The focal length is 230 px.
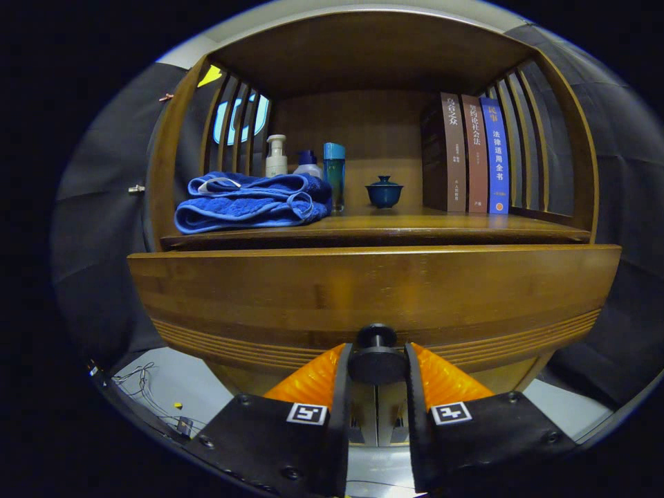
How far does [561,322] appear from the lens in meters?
0.124

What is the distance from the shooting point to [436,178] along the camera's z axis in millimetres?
376

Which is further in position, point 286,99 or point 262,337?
point 286,99

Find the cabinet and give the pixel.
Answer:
(576,173)

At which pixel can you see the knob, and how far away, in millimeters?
(377, 354), 117 millimeters

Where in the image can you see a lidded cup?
(384,191)

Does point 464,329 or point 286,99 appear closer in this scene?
point 464,329

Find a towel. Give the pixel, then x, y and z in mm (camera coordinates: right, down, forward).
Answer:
(247, 202), at (-91, -56, 225)

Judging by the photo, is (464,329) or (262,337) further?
(262,337)

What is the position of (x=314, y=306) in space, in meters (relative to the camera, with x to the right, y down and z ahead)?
(-0.014, 0.047, 0.157)

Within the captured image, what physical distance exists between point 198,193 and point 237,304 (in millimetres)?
167

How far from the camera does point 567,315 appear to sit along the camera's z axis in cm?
12.1

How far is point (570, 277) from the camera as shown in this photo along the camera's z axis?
0.114 metres

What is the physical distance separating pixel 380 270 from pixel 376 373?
75mm

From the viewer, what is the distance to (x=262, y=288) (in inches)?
6.39

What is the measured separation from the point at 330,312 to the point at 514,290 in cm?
14.3

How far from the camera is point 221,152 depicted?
33.7 centimetres

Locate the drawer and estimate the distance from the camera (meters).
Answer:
(375, 290), 0.147 meters

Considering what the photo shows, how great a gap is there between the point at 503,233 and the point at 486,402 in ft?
0.568

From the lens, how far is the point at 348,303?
15.2cm

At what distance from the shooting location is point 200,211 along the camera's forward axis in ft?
0.725

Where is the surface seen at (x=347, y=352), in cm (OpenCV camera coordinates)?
(0.7, 7.4, 12.8)
